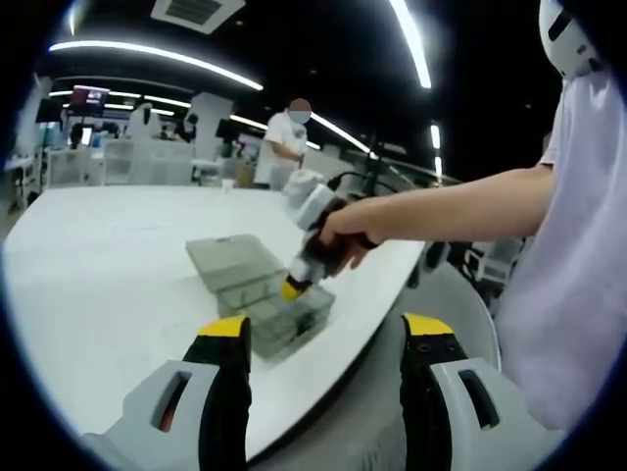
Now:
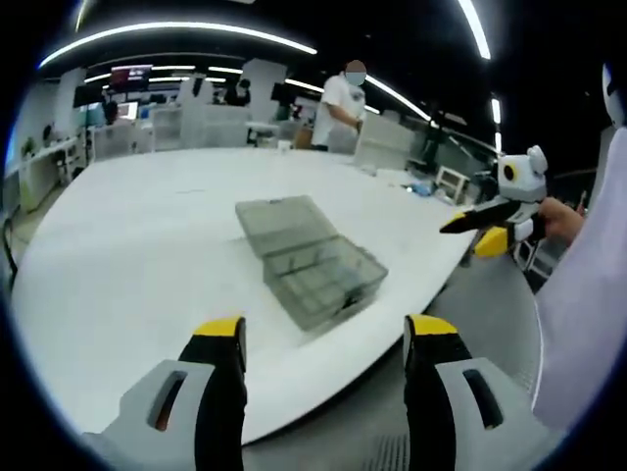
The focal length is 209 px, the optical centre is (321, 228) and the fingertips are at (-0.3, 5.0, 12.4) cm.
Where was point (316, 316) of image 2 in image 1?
[273, 344]
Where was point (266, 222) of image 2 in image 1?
[216, 259]
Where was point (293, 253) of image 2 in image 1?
[244, 288]
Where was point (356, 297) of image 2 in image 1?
[308, 324]
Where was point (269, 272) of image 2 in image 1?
[223, 306]
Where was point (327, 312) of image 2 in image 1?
[283, 340]
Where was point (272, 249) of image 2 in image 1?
[224, 285]
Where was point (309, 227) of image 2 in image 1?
[256, 263]
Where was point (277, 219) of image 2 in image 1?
[226, 256]
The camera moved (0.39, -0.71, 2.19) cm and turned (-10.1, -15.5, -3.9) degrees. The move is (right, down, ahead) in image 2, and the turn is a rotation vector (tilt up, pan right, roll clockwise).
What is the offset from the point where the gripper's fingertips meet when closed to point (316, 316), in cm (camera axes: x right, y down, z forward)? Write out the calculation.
Same point in image 1: (273, 344)
Lens distortion: too large to triangulate
Depth by eye ≈ 23.1 cm
Right of the camera ≈ -0.5 cm
Down from the camera ≈ 10.3 cm
Offset = (right, down, depth) - fingertips = (-0.5, 10.3, 23.1) - (-0.3, 5.0, 12.4) = (-0.2, 5.3, 10.7) cm
Between the fingers? no
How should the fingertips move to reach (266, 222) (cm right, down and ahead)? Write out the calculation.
Same point in image 1: (216, 259)
Lens distortion: too large to triangulate
Depth by eye ≈ 35.1 cm
Right of the camera = (x - centre x) · depth / focal length = (266 - 321) · 35.1 / 209 = -9.2 cm
Down from the camera = (y - centre y) · depth / focal length = (222 - 228) · 35.1 / 209 = -1.0 cm
Offset = (right, down, depth) - fingertips = (-9.2, -1.0, 35.1) - (-0.3, 5.0, 12.4) = (-8.9, -6.0, 22.7) cm
Between the fingers? no
